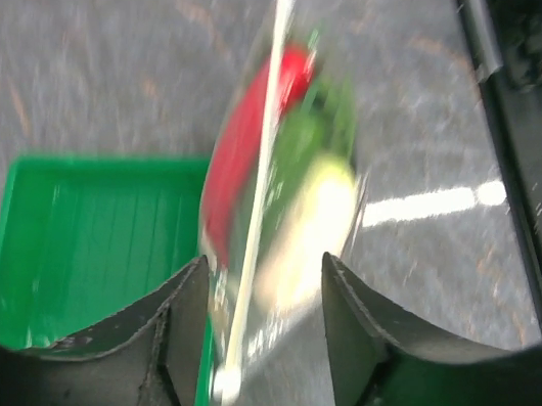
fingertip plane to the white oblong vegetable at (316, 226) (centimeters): 7.5
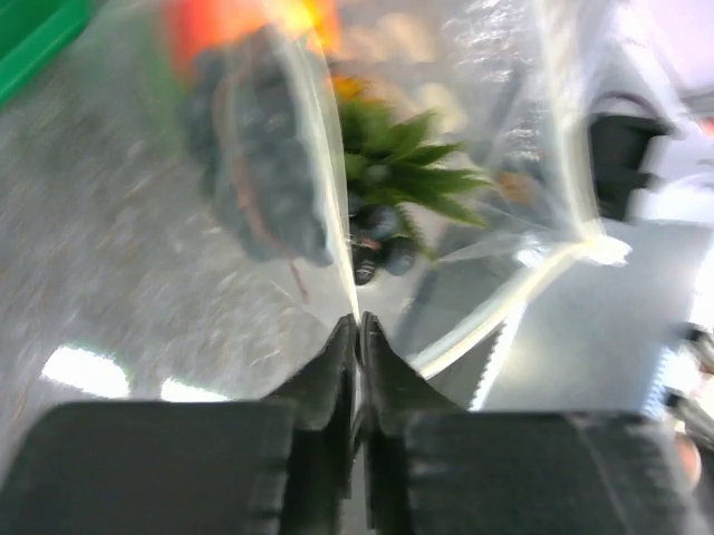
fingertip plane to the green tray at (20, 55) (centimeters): 14.7
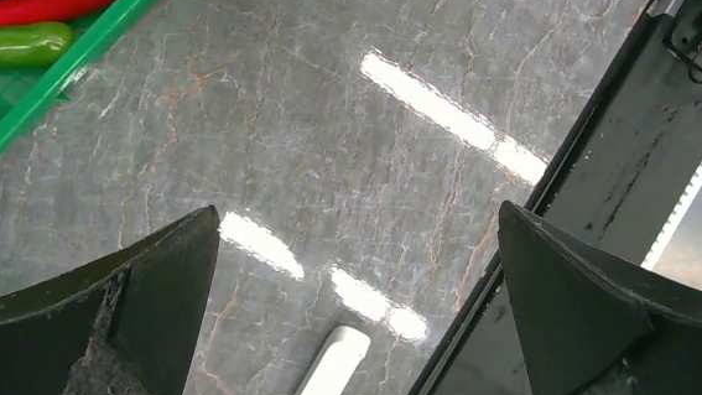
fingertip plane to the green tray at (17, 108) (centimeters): 14.3
